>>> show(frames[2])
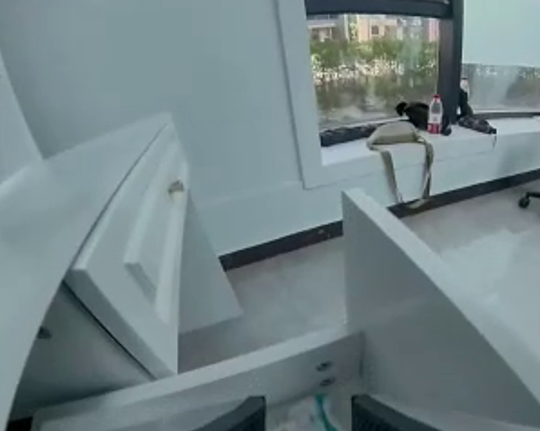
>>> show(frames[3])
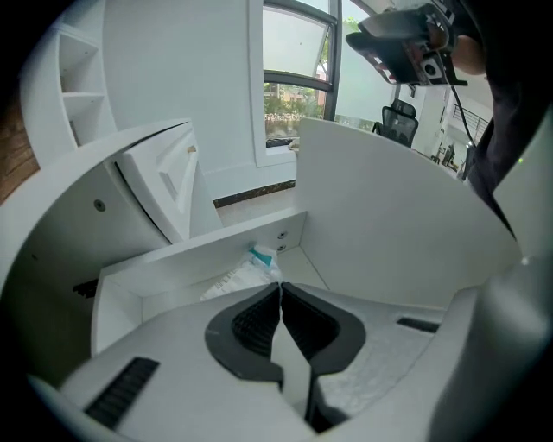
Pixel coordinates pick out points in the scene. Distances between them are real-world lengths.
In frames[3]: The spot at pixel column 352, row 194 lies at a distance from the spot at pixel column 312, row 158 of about 0.06 metres.
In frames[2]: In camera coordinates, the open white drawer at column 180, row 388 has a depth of 0.17 metres.
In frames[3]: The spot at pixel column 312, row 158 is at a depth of 0.13 metres.
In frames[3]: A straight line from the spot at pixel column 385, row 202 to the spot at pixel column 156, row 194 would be 0.21 metres long.
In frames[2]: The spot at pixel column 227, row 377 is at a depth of 0.18 metres.
